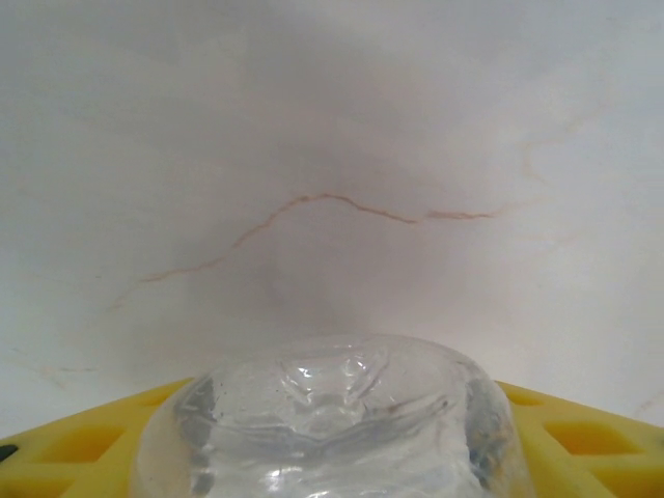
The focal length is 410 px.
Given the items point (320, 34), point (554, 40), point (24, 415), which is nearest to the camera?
point (24, 415)

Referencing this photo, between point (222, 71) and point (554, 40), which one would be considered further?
point (554, 40)

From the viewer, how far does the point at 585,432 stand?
70 millimetres

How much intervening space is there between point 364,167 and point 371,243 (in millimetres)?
25

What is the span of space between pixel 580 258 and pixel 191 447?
149 mm

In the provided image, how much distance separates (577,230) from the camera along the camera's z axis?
0.155 metres

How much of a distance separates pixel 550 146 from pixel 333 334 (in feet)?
0.352

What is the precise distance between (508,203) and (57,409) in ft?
0.516

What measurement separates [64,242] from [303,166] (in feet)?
0.236

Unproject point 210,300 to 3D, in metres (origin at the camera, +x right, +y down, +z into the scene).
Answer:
(-0.037, 0.016, 0.122)

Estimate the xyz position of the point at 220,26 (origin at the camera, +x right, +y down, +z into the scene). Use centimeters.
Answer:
(-3.4, -6.8, 12.4)

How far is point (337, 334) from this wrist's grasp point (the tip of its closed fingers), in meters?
0.039

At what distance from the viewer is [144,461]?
6.2 centimetres

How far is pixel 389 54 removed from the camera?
13.7 cm

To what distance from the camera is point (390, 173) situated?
0.137 m

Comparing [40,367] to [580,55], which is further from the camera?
[580,55]

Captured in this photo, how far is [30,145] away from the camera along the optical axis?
4.39 inches

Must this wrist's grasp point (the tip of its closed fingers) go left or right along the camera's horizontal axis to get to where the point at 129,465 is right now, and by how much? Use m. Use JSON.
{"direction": "left", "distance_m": 0.031}

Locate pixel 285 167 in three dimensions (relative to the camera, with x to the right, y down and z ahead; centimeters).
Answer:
(-1.5, -2.5, 12.8)

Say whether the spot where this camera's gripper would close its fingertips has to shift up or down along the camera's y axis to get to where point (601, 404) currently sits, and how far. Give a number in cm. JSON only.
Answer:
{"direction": "down", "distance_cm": 2.6}

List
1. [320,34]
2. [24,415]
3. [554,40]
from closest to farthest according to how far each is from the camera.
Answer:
1. [24,415]
2. [320,34]
3. [554,40]

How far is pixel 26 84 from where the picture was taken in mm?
111

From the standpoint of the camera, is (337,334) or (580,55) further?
(580,55)

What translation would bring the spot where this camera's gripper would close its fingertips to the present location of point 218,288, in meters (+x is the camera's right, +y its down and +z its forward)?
(-0.036, -0.023, 0.029)

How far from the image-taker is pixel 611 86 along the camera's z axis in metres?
0.160

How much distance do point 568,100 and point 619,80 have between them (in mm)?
27

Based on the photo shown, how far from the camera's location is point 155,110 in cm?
11.9
